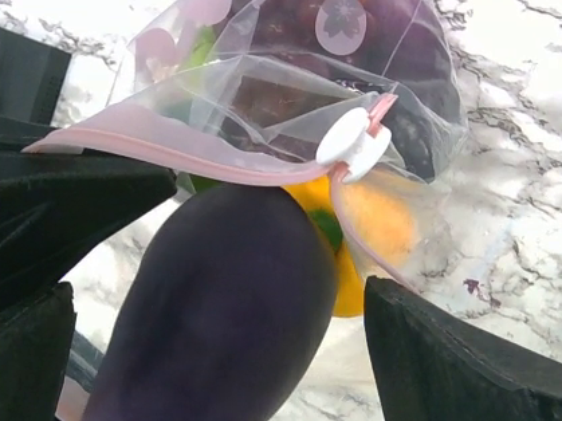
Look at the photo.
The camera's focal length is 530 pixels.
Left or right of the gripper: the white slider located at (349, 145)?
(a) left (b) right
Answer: b
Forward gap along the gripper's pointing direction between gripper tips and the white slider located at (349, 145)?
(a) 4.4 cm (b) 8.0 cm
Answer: a
